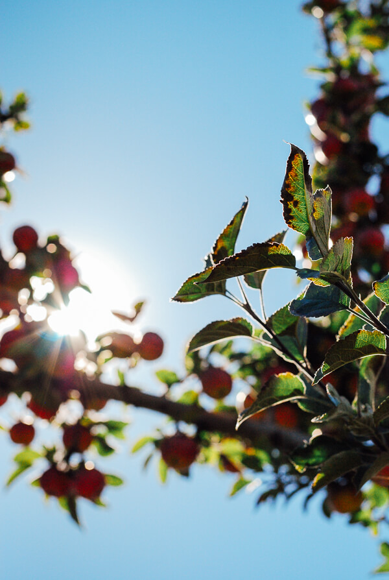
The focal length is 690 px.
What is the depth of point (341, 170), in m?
1.422
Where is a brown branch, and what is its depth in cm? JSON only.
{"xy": [198, 415], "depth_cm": 104.7}
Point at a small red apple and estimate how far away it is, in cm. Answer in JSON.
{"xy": [179, 451], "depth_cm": 106.3}
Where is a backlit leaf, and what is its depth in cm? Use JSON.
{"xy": [297, 191], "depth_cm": 53.1}
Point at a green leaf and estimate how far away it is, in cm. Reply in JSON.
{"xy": [253, 261], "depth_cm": 52.9}
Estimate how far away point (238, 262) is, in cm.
52.8
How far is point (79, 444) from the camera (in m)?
1.095
